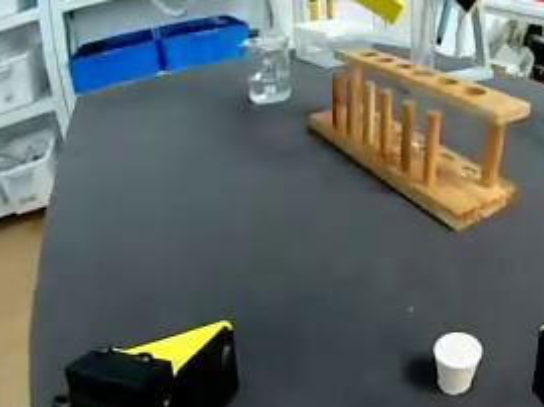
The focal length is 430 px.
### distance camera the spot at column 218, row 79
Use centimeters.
It's roughly 71.6 cm from the lens.

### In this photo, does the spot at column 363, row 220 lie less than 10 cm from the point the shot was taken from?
No

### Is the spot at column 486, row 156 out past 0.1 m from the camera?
Yes

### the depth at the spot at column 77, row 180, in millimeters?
Its depth is about 430 mm.

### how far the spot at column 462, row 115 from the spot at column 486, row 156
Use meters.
0.204 m

